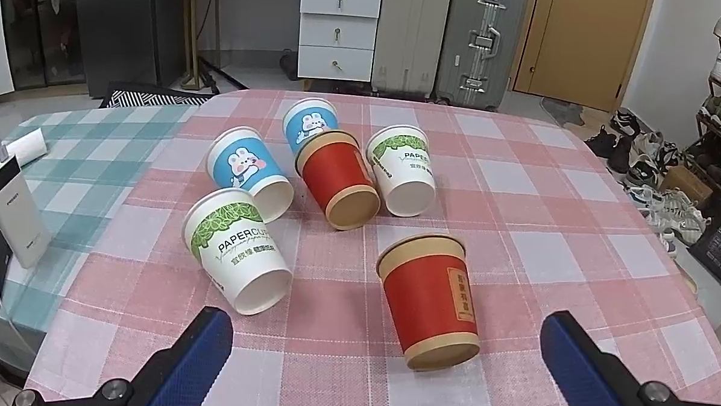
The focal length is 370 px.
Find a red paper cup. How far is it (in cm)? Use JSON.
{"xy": [424, 275], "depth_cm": 25.6}
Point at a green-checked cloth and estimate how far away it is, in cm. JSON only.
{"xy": [99, 152], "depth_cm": 56.1}
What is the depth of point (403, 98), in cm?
174.8
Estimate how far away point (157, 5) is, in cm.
128.9
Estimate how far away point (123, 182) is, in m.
0.507
